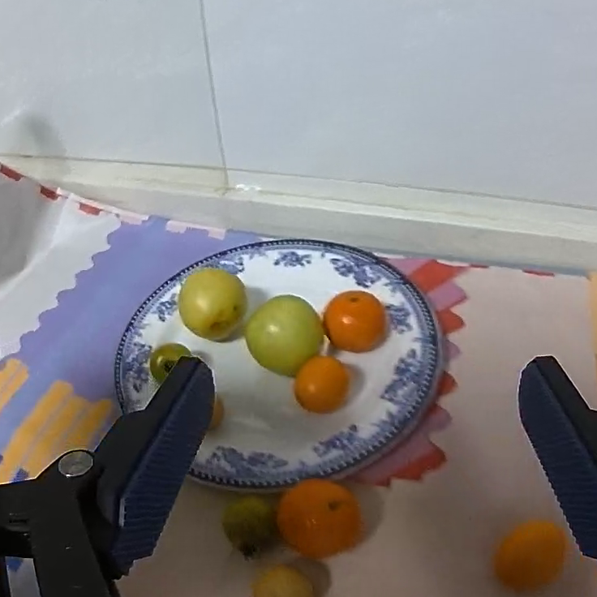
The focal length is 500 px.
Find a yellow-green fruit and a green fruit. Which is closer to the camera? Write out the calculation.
Yellow-green fruit: pixel (280, 590), depth ≈ 17.6 cm
Green fruit: pixel (285, 331), depth ≈ 28.8 cm
Compare the depths: 17.6 < 28.8
Answer: yellow-green fruit
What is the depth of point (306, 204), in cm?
40.2
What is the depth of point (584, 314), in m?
0.342
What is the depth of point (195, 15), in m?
0.341
